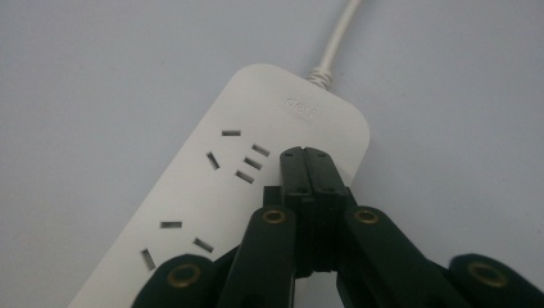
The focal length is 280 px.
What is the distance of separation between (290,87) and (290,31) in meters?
0.069

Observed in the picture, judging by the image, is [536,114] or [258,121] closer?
[258,121]

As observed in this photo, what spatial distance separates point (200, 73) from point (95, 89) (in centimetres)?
5.7

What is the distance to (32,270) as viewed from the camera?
0.398 ft

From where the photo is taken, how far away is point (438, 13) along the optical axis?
190 millimetres

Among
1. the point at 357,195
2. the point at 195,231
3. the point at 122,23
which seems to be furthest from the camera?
the point at 122,23

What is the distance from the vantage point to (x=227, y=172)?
0.363ft

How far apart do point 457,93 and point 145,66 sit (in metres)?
0.187

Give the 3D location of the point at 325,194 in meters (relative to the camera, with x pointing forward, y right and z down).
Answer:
(0.072, 0.014, 0.010)

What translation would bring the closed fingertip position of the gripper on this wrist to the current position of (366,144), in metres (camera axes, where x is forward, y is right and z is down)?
(0.007, 0.032, -0.011)

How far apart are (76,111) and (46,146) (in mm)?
23

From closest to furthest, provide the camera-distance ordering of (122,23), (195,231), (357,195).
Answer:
(195,231), (357,195), (122,23)

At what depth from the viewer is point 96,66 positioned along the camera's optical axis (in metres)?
0.156

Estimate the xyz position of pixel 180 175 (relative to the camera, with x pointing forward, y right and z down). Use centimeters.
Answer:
(10.9, -3.6, 0.8)

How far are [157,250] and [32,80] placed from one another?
0.414 feet

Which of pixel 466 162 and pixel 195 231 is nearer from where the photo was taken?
pixel 195 231

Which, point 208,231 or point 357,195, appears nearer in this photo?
point 208,231

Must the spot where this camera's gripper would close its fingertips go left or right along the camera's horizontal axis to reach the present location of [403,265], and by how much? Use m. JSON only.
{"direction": "right", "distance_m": 0.016}

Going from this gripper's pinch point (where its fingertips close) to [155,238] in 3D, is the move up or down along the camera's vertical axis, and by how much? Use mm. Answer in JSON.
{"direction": "down", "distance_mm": 24}

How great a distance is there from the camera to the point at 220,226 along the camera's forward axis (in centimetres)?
10.4

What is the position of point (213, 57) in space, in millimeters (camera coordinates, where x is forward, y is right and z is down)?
(164, -34, -57)

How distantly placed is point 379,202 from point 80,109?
0.165 metres

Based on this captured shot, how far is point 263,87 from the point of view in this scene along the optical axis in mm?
124

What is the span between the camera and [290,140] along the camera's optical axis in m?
0.117

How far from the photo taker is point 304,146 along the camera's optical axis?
0.117m

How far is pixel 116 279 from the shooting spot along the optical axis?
3.76 inches

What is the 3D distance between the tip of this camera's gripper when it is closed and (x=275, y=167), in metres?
0.007
